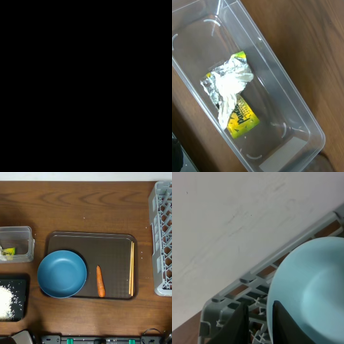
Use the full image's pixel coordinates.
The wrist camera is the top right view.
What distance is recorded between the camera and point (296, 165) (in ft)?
0.992

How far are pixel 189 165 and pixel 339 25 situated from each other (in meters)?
0.464

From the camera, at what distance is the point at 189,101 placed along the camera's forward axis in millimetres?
341

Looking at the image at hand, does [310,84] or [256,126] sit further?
[310,84]

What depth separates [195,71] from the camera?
0.347 m

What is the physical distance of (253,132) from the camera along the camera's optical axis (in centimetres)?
37.4

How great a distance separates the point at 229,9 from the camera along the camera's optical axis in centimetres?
30.8

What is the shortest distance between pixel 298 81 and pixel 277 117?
0.313 ft

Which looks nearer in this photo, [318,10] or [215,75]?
[215,75]

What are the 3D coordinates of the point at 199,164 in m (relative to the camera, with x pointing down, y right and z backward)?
(0.139, -0.103, -0.337)

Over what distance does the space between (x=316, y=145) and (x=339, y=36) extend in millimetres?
297

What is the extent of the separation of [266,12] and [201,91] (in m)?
0.220

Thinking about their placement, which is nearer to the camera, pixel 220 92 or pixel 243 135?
pixel 220 92

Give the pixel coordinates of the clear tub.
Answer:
(271, 82)

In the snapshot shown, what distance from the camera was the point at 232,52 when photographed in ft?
1.224

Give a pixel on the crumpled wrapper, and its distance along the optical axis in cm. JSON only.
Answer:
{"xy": [230, 93], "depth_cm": 31.6}

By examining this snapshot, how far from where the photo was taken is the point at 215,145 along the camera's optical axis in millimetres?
347

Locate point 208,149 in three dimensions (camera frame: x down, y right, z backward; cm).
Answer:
(11.5, -9.0, -34.3)

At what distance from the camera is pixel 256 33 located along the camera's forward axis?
0.288m
